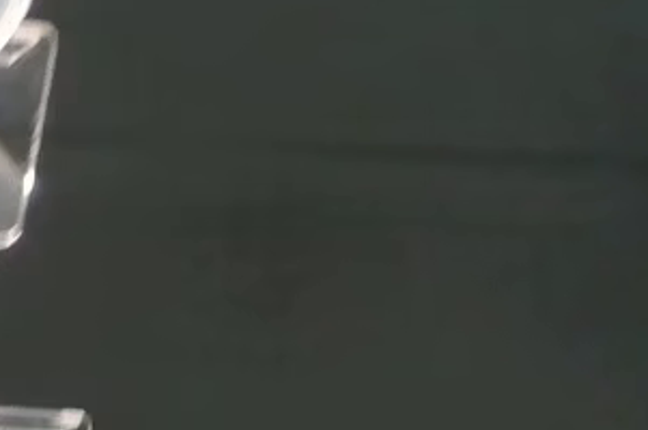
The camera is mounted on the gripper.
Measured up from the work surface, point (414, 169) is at 0.0 centimeters.
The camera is 39.0 centimeters above the work surface.
